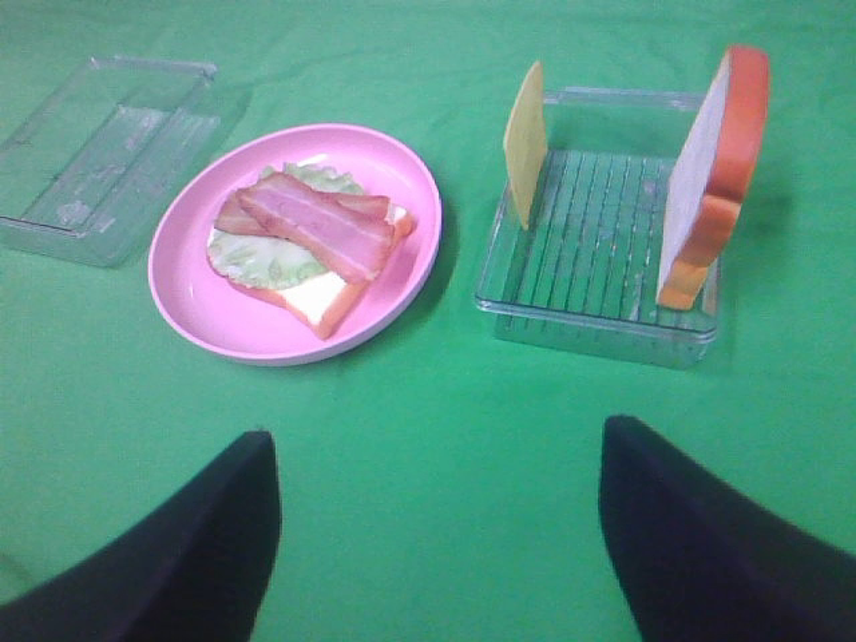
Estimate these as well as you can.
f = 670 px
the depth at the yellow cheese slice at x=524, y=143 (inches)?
The camera is 17.6in from the yellow cheese slice at x=524, y=143.
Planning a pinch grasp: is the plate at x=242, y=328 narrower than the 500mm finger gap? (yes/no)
Yes.
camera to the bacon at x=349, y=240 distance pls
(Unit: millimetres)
Its depth is about 443mm.
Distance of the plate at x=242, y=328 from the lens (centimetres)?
The camera is 44.9cm from the plate at x=242, y=328.
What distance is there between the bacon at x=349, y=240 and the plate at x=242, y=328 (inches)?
3.7in or so.
